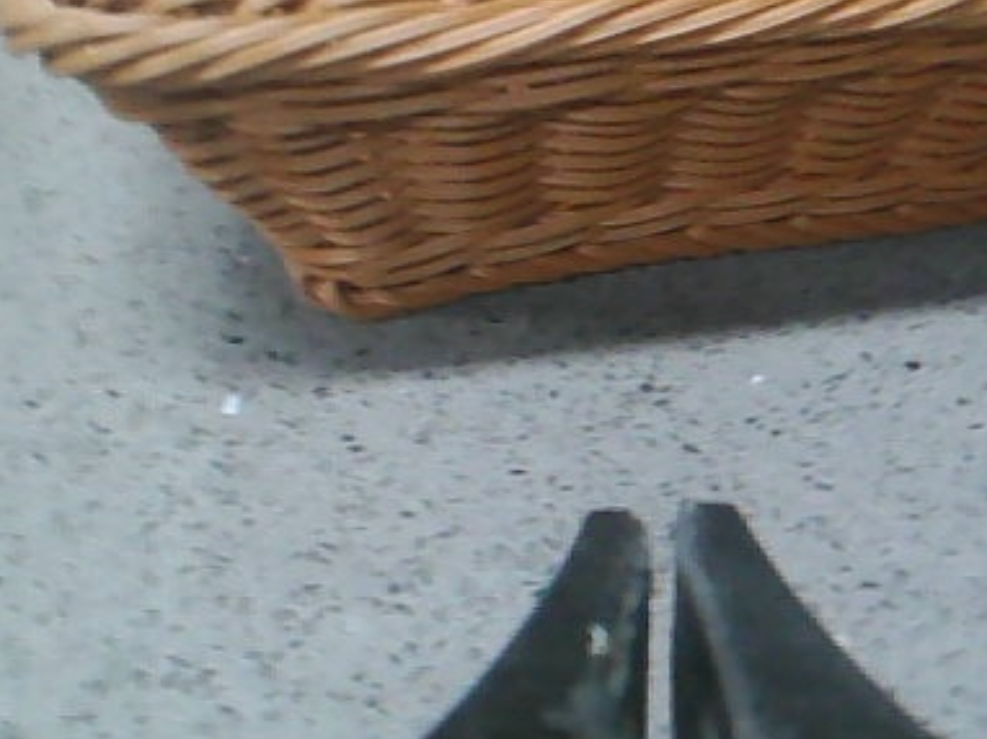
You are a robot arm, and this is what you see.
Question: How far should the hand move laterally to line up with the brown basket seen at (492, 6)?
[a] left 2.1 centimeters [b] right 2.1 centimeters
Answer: [a]

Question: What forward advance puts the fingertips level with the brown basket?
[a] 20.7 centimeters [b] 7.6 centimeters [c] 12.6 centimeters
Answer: [b]

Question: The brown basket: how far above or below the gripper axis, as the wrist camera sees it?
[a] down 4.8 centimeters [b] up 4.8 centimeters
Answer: [b]

